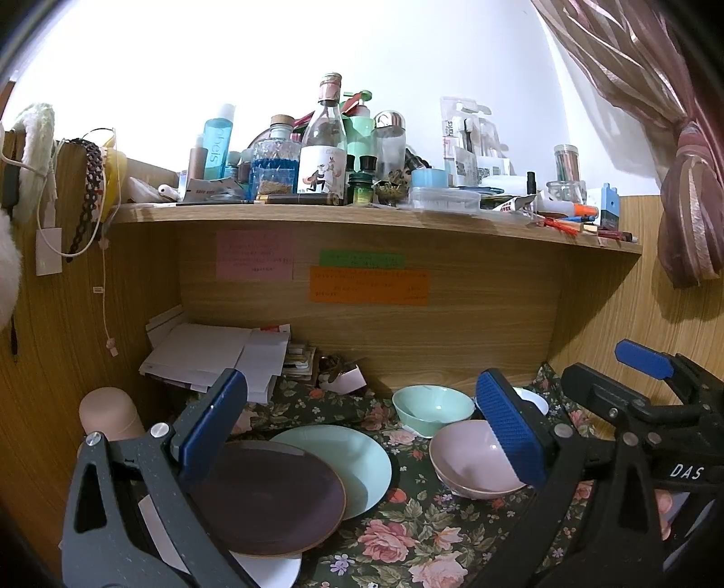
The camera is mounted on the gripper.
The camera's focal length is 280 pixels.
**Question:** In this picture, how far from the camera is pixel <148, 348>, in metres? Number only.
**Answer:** 0.341

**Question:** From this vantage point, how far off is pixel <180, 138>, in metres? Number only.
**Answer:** 0.408

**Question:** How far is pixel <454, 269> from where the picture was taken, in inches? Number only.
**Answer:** 19.1

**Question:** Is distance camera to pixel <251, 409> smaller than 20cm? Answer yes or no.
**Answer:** No.

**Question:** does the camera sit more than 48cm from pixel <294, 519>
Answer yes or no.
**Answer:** No.

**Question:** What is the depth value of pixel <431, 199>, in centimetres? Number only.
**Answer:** 22.8

